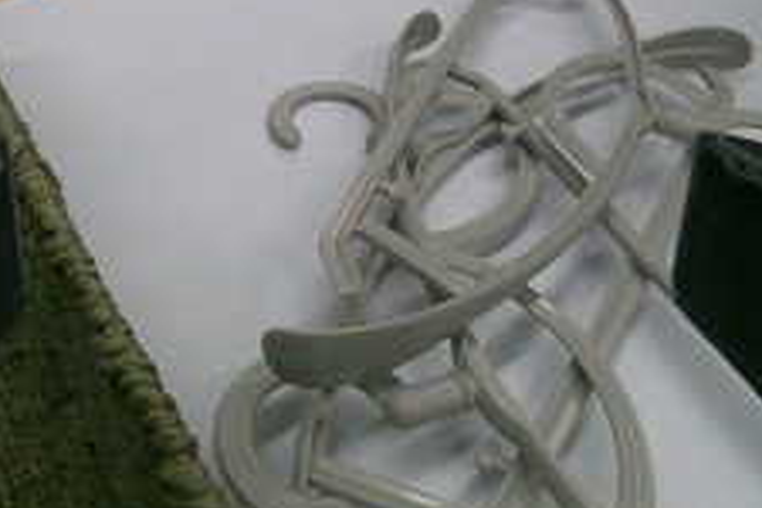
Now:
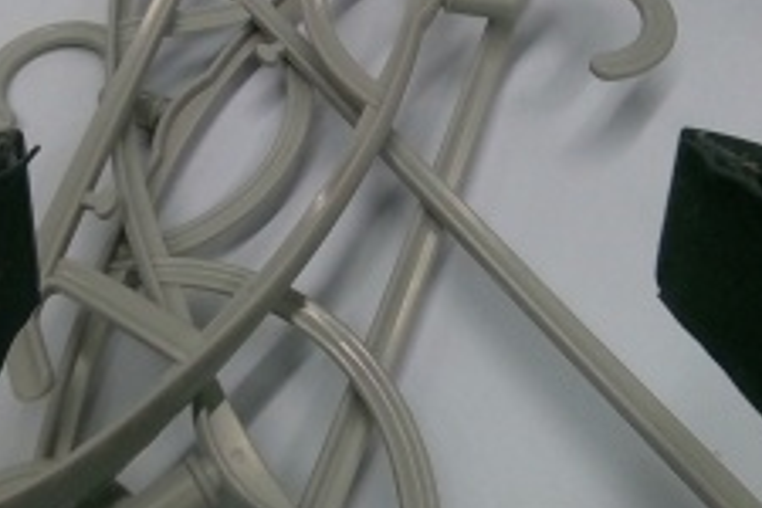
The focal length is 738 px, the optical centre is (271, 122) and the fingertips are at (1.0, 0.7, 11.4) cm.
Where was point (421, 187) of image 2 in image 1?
[633, 246]
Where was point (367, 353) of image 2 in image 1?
[588, 342]
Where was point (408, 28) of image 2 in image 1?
[629, 133]
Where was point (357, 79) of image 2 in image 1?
[586, 158]
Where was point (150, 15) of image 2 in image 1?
[421, 86]
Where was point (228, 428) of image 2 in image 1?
[483, 363]
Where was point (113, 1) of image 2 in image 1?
[391, 71]
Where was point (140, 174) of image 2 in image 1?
[409, 186]
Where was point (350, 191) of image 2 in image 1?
[577, 234]
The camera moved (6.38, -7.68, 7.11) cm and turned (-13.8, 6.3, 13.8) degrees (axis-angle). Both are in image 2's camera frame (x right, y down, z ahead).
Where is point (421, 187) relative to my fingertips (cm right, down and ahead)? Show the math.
Same point in image 1: (633, 246)
Lens distortion: small
With the camera's turn undone = (633, 246) rotated by (13.8, -6.3, -13.8) degrees = (535, -9)
Parallax in y = -9 − 187 = -196 px
Pixels from centre = -9 − 122 = -131 px
Depth = (focal length × move down − pixels from centre × move ahead) / parallax = (738 × (-7.68) − (-131) × 7.11) / (-196) = (-5667.84 − (-931.41)) / (-196) = -4736.43 / (-196) = 24.2 cm
Right of the camera = (x − centre x) × depth / focal length = (421 − 271) × 24.2 / 738 = 4.9 cm
Down from the camera = (y − centre y) × depth / focal length = (187 − 122) × 24.2 / 738 = 2.1 cm
From the fingertips = (right, down, depth) − fingertips = (4.9, 2.1, 24.2) − (1.0, 0.7, 11.4) = (3.9, 1.4, 12.8) cm
If I closed now, would that point be between the fingertips? no
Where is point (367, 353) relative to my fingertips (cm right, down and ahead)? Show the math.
Same point in image 1: (588, 342)
Lens distortion: small
With the camera's turn undone = (588, 342) rotated by (13.8, -6.3, -13.8) degrees = (508, 89)
Parallax in y = 89 − 353 = -264 px
Pixels from centre = 89 − 122 = -33 px
Depth = (focal length × move down − pixels from centre × move ahead) / parallax = (738 × (-7.68) − (-33) × 7.11) / (-264) = (-5667.84 − (-234.63)) / (-264) = -5433.21 / (-264) = 20.6 cm
Right of the camera = (x − centre x) × depth / focal length = (367 − 271) × 20.6 / 738 = 2.7 cm
Down from the camera = (y − centre y) × depth / focal length = (353 − 122) × 20.6 / 738 = 6.4 cm
From the fingertips = (right, down, depth) − fingertips = (2.7, 6.4, 20.6) − (1.0, 0.7, 11.4) = (1.7, 5.7, 9.2) cm
If I closed now, would that point be between the fingertips? no
